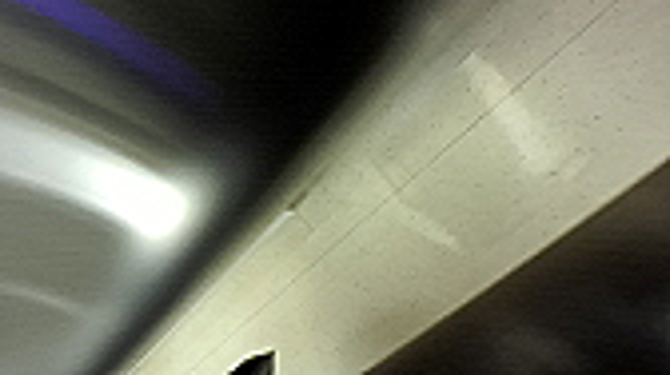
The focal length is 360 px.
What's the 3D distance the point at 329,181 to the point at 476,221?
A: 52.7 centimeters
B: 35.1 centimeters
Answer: B: 35.1 centimeters
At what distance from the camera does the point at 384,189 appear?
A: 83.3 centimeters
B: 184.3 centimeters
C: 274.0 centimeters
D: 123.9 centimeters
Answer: A: 83.3 centimeters
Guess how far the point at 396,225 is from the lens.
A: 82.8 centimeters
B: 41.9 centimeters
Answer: A: 82.8 centimeters
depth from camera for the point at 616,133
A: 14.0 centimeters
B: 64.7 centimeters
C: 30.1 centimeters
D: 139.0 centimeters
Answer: B: 64.7 centimeters
